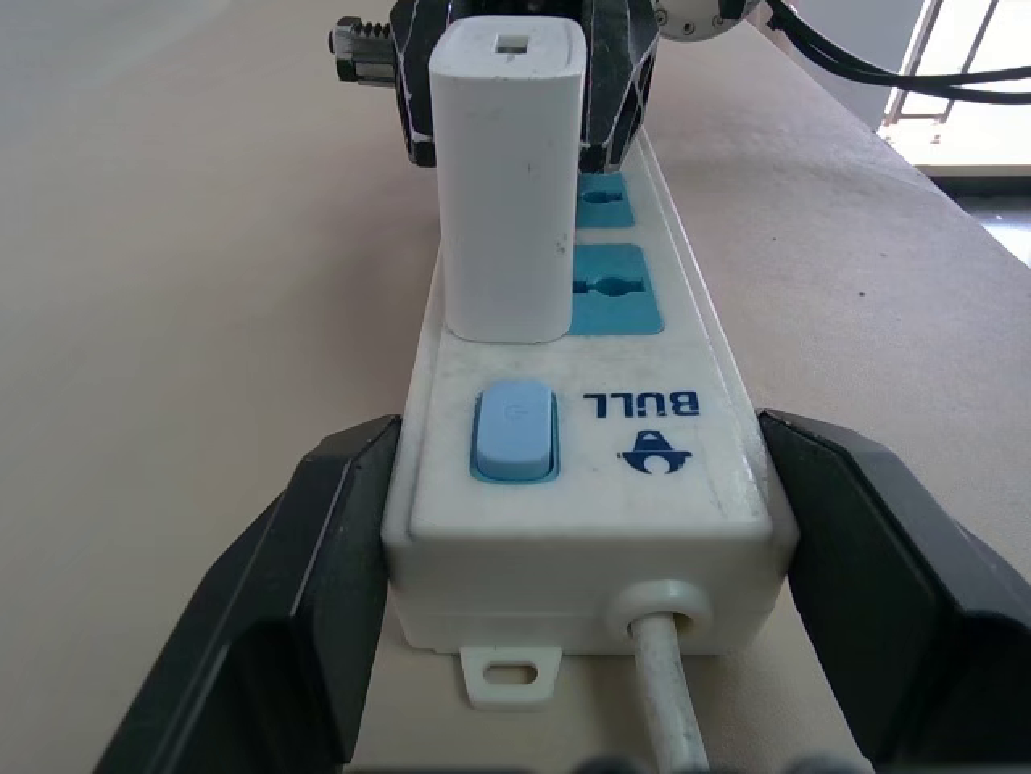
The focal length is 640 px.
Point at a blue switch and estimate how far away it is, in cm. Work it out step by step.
Location: (513, 450)
Edges: (474, 430), (553, 430)
Size in pixels = 553 - 474 = 79 px
Actual size ≈ 1.2 cm
Depth = focal length * actual size / size in pixels = 640 * 1.2 / 79 = 9.7 cm
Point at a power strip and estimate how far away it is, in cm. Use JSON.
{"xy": [661, 515], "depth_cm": 8.5}
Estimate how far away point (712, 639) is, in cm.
9.7
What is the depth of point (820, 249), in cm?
20.0
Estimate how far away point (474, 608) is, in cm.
9.3
